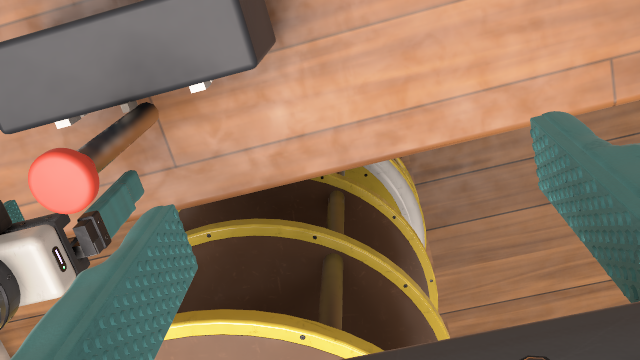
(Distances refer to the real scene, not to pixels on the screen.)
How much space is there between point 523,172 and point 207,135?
3.475 ft

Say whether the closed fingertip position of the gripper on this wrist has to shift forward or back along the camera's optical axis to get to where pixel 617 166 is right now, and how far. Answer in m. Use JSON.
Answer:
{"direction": "back", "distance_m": 0.058}

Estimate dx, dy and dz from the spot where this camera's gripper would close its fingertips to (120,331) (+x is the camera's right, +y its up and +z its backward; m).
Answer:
(-0.057, -0.030, 0.048)

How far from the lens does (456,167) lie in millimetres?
1473

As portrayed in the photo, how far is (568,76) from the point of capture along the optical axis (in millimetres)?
571

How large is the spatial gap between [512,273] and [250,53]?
130.2 cm

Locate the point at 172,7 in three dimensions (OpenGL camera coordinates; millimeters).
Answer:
(-108, 127, -438)

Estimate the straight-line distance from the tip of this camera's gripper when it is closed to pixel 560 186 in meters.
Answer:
0.060

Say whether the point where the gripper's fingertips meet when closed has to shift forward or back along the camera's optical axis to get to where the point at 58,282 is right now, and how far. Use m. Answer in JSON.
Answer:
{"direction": "forward", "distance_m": 0.218}

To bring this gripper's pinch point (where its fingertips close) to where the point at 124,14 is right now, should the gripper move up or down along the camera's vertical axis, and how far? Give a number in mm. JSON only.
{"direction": "up", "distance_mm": 128}

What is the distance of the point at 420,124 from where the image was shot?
59.4cm

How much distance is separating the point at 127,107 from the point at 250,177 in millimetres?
186

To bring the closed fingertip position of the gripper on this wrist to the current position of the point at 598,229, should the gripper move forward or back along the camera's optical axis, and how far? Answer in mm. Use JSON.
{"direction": "back", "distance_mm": 52}

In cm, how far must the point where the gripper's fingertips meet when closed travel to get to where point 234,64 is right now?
29.1

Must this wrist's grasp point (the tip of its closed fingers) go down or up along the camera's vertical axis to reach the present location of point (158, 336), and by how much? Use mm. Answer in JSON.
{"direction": "down", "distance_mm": 36}

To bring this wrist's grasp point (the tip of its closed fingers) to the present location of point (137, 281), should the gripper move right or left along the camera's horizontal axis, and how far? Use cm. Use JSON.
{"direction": "left", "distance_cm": 5.7}

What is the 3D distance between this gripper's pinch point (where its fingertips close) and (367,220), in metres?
0.870

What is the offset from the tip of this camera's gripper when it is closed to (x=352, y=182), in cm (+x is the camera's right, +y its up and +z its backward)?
(4.6, 0.1, -85.0)

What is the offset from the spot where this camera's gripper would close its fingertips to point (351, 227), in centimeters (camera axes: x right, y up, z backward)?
(4.5, -7.9, -87.1)

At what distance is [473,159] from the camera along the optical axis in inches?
57.60
